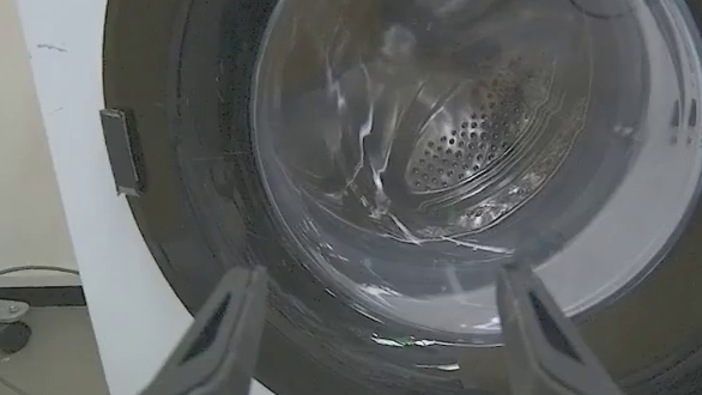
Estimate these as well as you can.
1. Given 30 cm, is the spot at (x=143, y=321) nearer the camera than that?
No.
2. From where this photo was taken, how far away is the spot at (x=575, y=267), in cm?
About 46.5 cm from the camera.
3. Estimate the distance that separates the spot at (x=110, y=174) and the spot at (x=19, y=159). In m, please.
I'd say 0.676 m.
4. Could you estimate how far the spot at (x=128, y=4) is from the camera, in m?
Looks like 0.391 m.
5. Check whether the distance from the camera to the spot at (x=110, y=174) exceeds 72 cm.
No.
